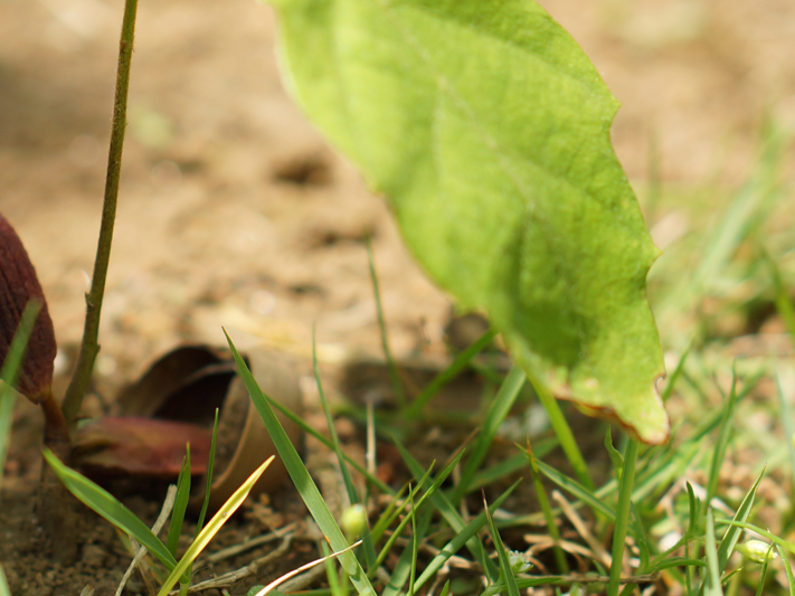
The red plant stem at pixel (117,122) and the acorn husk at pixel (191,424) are 3 centimetres apart.
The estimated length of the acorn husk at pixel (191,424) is 2 centimetres.
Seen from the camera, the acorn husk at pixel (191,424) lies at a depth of 14 centimetres.
